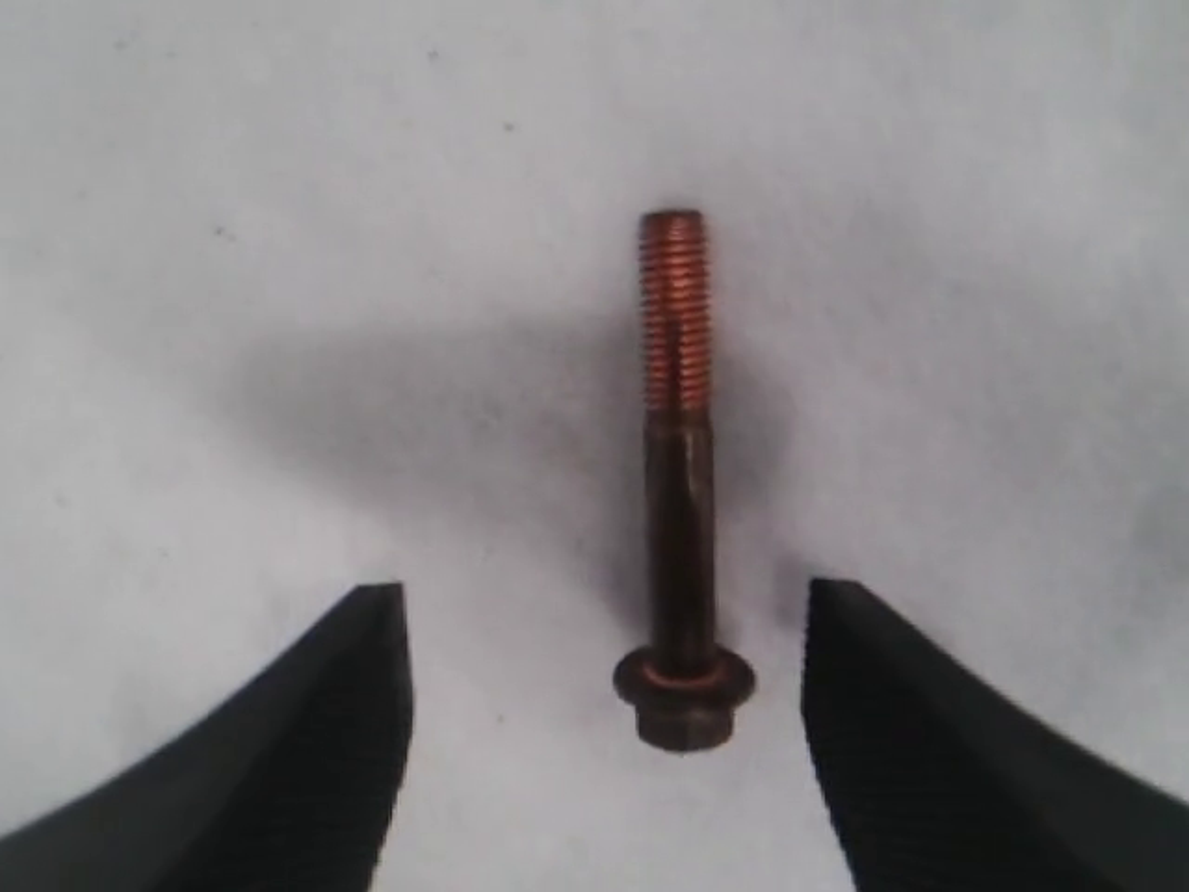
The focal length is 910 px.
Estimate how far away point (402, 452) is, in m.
0.153
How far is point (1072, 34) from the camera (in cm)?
11.2
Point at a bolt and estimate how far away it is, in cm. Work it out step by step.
Pixel: (679, 482)
Edges: (683, 210), (683, 751)
Size in pixels = 751 − 210 = 541 px
Actual size ≈ 7.5 cm
Depth = focal length × actual size / size in pixels = 910 × 7.5 / 541 = 12.6 cm
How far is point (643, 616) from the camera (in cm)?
14.8
